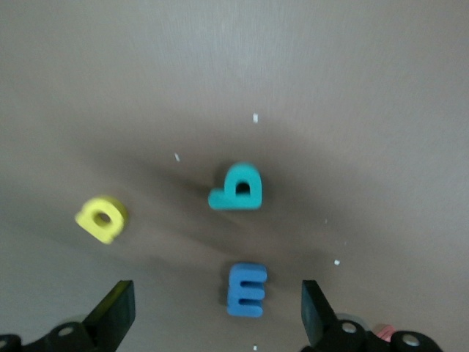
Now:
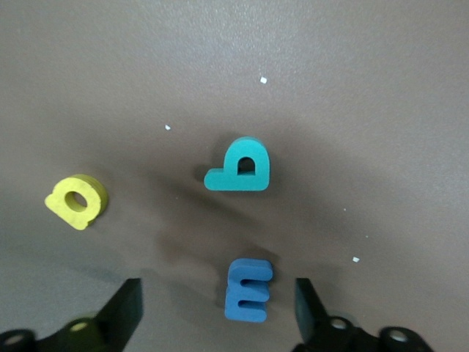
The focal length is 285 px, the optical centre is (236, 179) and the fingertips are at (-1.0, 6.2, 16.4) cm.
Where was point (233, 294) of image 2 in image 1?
[234, 293]
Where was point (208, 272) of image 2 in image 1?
[211, 275]
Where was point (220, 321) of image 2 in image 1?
[224, 317]
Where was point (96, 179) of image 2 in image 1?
[118, 200]
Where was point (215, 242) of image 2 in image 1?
[217, 249]
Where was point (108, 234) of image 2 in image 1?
[129, 246]
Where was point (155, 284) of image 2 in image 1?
[168, 286]
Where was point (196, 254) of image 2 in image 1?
[201, 260]
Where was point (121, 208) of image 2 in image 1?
[139, 224]
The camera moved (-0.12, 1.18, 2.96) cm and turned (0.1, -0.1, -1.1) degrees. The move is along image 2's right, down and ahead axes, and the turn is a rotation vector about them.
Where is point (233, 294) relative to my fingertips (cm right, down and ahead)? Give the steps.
Match in image 1: (234, 293)
Lens distortion: small
Without the rotation = (234, 293) rotated by (-0.1, 0.1, 1.1) degrees = (232, 294)
Disparity in x = 232 - 233 = -1 px, too small to triangulate
Depth ≈ 15.7 cm
Right of the camera = (x - centre x) · depth / focal length = (233 - 236) · 15.7 / 285 = -0.2 cm
Down from the camera = (y - centre y) · depth / focal length = (294 - 179) · 15.7 / 285 = 6.3 cm
Offset = (right, down, depth) - fingertips = (-0.2, 6.3, 15.7) - (-1.0, 6.2, 16.4) = (0.8, 0.1, -0.7) cm
Between the fingers? yes
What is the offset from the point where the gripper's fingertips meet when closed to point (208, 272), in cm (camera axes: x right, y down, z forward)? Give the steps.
Match in image 1: (211, 275)
Lens distortion: small
Without the rotation = (211, 275) rotated by (-0.1, 0.1, 1.1) degrees = (210, 275)
Disparity in y = 275 - 272 = 3 px, too small to triangulate
Depth ≈ 15.9 cm
Right of the camera = (x - centre x) · depth / focal length = (208 - 236) · 15.9 / 285 = -1.6 cm
Down from the camera = (y - centre y) · depth / focal length = (272 - 179) · 15.9 / 285 = 5.2 cm
Offset = (right, down, depth) - fingertips = (-1.6, 5.2, 15.9) - (-1.0, 6.2, 16.4) = (-0.6, -1.0, -0.5) cm
Between the fingers? maybe
